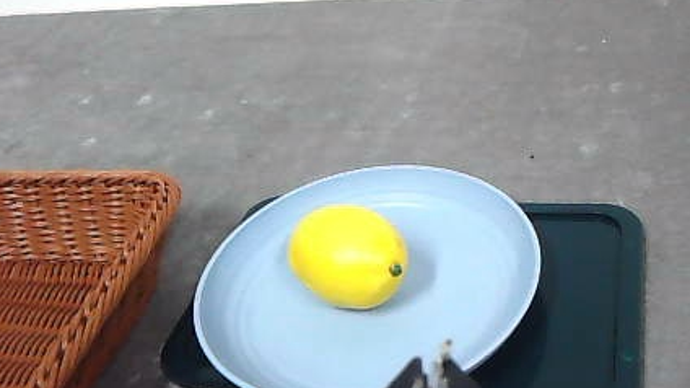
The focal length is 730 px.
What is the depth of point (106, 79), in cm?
71.0
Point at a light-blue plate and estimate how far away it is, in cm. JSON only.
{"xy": [449, 321], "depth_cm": 40.4}
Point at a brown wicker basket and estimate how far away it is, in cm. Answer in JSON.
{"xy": [8, 273], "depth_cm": 49.0}
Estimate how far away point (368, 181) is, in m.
0.48
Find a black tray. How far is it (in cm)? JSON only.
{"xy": [586, 321], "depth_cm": 39.7}
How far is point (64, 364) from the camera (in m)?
0.35
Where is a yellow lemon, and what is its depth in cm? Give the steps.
Location: (347, 256)
Opposite edges: (290, 257), (407, 257)
Apparent size = 407 - 290 = 117 px
Actual size ~ 6.5 cm
Depth = focal length * actual size / apparent size = 730 * 6.5 / 117 = 40.6 cm
